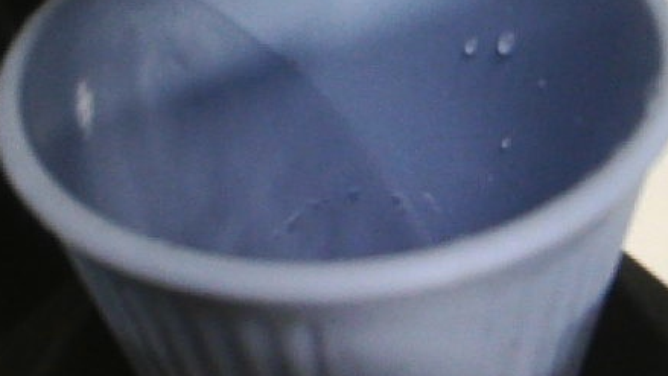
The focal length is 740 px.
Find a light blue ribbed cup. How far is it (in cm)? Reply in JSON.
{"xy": [332, 142], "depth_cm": 15.5}
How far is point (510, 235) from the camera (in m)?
0.070
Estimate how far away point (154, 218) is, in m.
0.127
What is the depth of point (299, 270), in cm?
6.6
